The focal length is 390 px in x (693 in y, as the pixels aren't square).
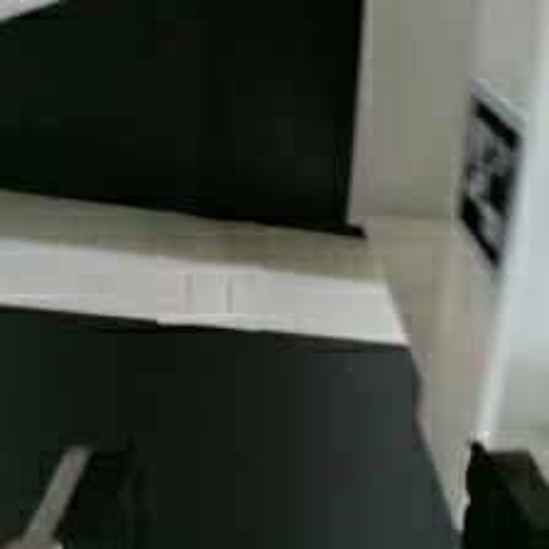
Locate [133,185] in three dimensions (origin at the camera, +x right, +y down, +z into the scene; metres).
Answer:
(-0.078, -0.026, 0.209)

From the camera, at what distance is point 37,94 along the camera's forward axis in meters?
0.191

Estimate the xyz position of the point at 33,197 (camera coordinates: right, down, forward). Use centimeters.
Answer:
(-12.9, -2.2, 20.4)

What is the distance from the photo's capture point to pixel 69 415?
0.797 ft

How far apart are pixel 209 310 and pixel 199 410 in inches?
2.69

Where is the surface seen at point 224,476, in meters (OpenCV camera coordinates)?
(-0.038, 0.081, 0.268)

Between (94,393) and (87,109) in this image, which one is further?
(94,393)

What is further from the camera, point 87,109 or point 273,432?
point 273,432

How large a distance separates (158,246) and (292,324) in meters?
0.073

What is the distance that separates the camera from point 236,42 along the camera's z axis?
0.193m

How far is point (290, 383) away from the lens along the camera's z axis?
0.829 ft

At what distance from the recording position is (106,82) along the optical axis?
7.60 inches

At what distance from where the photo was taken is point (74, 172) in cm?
20.4

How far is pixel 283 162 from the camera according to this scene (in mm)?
212

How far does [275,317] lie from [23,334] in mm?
149

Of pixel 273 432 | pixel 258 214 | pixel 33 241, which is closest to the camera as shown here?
pixel 33 241

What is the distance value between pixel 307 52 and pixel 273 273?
66 millimetres

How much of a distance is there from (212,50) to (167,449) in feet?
0.490

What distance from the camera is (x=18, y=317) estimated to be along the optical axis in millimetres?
222

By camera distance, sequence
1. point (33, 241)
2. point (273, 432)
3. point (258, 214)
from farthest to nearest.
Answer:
point (273, 432), point (258, 214), point (33, 241)

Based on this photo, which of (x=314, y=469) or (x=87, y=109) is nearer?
(x=87, y=109)

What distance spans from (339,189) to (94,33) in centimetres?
13.3

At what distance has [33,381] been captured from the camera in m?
0.234
